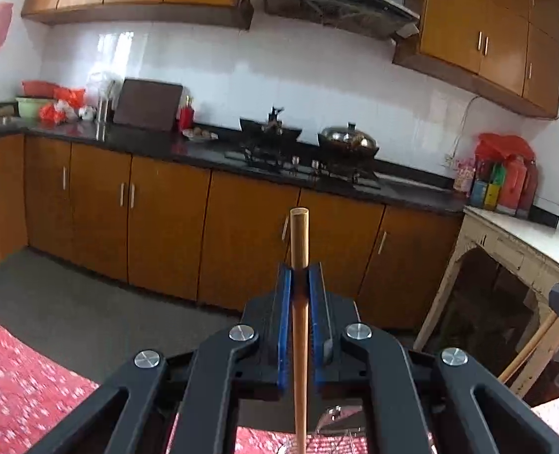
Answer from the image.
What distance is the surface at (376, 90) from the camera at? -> 1.62 meters
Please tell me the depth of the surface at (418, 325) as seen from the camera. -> 1.50 meters
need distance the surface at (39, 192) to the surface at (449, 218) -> 2.11 meters
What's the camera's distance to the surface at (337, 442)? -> 0.32 meters
